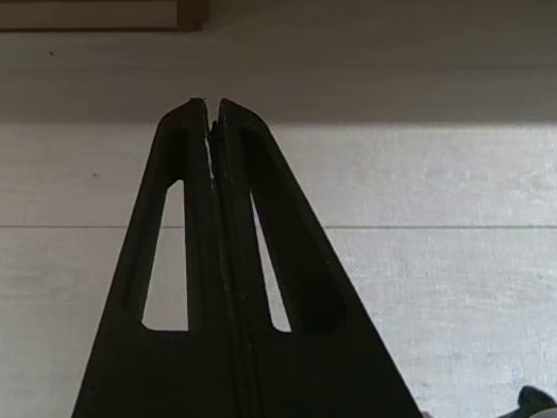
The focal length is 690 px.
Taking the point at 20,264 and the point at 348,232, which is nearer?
the point at 20,264

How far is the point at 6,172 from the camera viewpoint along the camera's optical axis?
2.367 feet

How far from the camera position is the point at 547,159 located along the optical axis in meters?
0.813

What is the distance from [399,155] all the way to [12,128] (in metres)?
0.432

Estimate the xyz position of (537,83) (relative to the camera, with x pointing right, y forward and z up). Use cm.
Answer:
(29.2, 84.6, 14.7)

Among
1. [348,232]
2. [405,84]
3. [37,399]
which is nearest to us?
[37,399]

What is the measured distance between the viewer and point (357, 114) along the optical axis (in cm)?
80.3

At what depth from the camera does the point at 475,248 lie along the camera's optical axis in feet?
2.513

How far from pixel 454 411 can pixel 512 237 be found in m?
0.192

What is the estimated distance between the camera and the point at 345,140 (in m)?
0.790

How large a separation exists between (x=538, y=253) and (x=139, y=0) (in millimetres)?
501

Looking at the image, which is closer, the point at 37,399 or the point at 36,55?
the point at 37,399

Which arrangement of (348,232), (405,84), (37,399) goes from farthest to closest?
(405,84)
(348,232)
(37,399)

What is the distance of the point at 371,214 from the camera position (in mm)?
763

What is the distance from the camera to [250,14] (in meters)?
0.833

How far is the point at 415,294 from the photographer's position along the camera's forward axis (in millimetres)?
739

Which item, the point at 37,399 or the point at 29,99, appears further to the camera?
the point at 29,99

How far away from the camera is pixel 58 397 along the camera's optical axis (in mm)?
651

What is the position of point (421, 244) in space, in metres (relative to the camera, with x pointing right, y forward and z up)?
(0.144, 0.758, -0.034)

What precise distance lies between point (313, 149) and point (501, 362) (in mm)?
279

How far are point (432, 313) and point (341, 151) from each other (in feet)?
0.628

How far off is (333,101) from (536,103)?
22.8cm

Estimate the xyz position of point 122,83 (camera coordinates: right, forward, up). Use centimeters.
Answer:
(-17.9, 77.8, 14.6)
